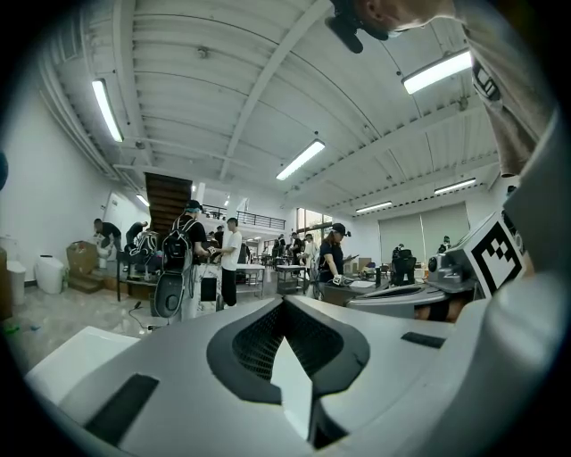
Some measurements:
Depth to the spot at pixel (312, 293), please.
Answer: approx. 161.0 centimetres
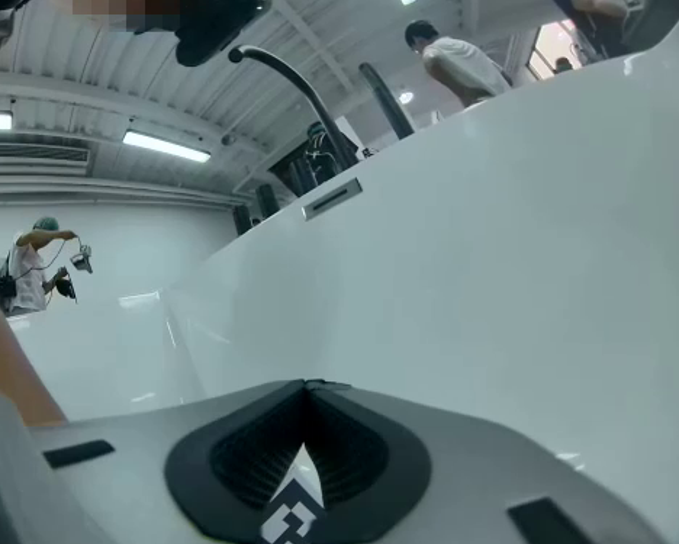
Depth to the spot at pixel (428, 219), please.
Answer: approx. 28.1 centimetres
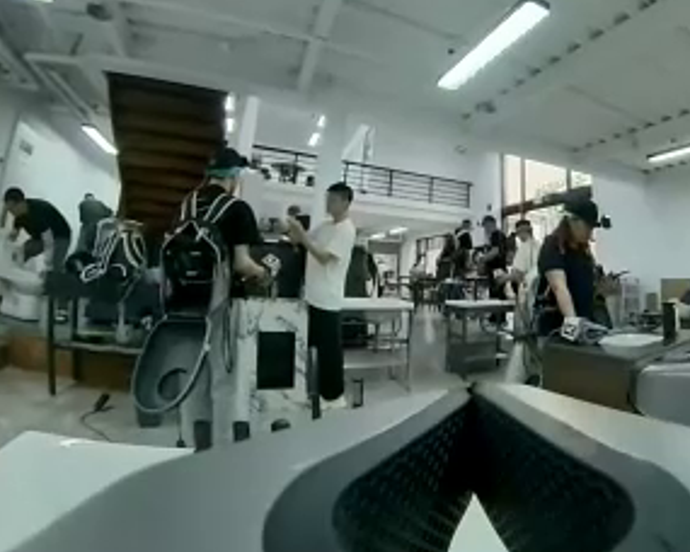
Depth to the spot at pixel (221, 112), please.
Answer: approx. 373.5 centimetres
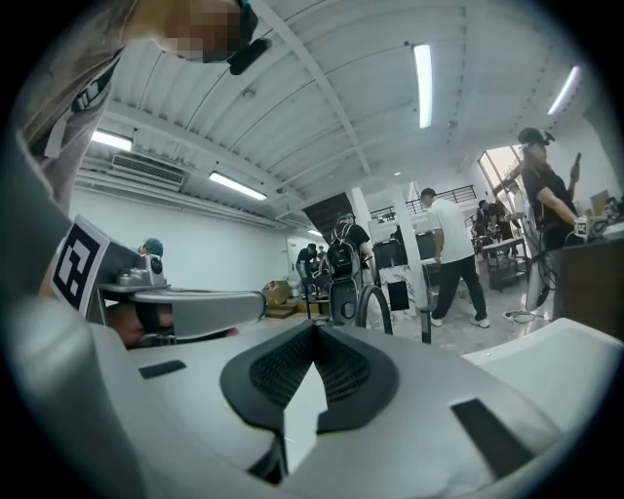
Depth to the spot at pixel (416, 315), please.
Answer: approx. 171.2 centimetres
